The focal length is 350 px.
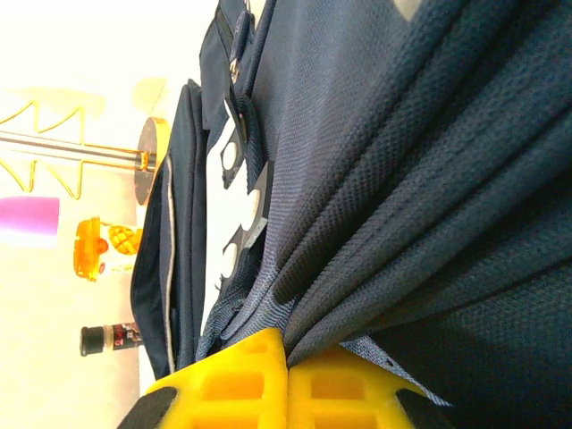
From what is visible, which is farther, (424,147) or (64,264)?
(64,264)

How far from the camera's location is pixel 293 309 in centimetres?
8.7

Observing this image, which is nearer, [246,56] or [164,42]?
[246,56]

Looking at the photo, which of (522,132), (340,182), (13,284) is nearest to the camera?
(522,132)

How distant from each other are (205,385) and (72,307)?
2.355 feet

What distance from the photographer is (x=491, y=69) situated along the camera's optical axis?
0.179 feet

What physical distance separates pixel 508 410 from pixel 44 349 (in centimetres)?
74.1

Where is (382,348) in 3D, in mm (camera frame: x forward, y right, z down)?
(84, 23, 31)

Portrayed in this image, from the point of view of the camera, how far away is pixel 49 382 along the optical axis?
598 millimetres

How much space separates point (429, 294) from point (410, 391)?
1.8 centimetres

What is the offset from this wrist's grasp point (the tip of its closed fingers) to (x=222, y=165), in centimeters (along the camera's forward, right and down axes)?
(9.0, -3.4, -6.3)

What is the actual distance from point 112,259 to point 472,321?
1.756 ft

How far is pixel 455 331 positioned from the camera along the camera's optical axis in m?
0.07

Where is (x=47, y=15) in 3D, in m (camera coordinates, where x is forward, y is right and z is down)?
(0.456, -0.312, -0.264)

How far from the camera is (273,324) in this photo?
9.5cm

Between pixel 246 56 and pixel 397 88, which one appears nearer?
pixel 397 88

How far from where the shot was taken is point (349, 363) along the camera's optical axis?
0.240ft

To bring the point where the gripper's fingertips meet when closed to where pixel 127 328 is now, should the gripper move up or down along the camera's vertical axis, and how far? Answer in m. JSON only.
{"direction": "down", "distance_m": 0.129}

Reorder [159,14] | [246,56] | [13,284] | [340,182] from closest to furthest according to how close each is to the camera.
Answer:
1. [340,182]
2. [246,56]
3. [159,14]
4. [13,284]

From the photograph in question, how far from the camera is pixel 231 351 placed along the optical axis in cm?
7.9

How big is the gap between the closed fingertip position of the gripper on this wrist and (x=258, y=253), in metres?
0.05

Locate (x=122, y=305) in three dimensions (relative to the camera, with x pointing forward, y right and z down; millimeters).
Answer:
(703, -328, 176)

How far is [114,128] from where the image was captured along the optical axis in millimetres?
707

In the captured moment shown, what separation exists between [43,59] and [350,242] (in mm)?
634

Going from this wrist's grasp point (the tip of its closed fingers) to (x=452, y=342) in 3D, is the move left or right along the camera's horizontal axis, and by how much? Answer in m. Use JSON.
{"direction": "right", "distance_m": 0.033}

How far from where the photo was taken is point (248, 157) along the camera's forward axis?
15.3 cm

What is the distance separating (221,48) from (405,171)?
202 mm
